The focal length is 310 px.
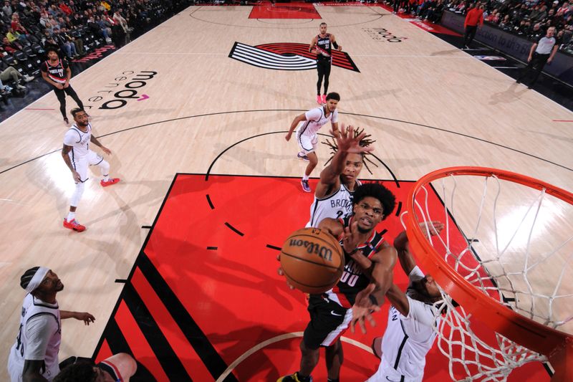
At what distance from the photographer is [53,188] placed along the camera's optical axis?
526 cm

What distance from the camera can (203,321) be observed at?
3.36 m

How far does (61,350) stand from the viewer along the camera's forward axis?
3072 millimetres

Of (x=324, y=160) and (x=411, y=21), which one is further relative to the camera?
(x=411, y=21)

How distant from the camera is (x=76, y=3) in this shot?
15148mm

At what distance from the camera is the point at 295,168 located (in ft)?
19.1

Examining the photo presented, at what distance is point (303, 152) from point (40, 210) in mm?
4283

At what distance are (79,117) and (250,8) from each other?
20.0 meters

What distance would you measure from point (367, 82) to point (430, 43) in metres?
6.37

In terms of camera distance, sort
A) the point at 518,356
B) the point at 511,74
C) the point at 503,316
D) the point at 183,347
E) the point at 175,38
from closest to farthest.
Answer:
1. the point at 503,316
2. the point at 518,356
3. the point at 183,347
4. the point at 511,74
5. the point at 175,38

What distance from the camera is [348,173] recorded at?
9.39ft

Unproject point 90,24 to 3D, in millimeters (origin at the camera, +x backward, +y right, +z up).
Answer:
(-12906, -8160, 6952)

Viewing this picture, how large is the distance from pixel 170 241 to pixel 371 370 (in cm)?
291

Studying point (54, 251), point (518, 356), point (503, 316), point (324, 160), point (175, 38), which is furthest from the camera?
point (175, 38)

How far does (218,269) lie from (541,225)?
4.88 metres

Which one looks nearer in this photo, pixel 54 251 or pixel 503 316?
pixel 503 316

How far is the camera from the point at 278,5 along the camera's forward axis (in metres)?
22.2

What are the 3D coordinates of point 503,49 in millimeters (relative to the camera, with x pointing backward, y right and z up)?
(-12875, 9004, 5893)

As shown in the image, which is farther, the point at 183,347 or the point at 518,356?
the point at 183,347

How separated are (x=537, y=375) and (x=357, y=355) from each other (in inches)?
67.3

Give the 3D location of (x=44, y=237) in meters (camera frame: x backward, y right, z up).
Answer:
(-4.34, -3.39, -0.65)

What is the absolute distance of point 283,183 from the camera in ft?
17.7

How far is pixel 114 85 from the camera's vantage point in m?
9.12
